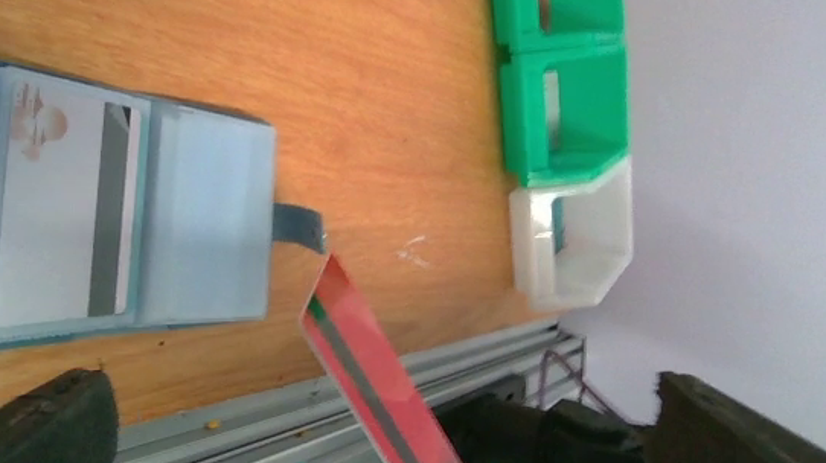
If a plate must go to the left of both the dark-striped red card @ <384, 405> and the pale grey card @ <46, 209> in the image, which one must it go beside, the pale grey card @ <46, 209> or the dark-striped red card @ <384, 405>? the pale grey card
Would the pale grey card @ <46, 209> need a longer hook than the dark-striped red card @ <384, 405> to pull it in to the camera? yes
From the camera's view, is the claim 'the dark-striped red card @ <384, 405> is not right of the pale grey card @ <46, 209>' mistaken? yes
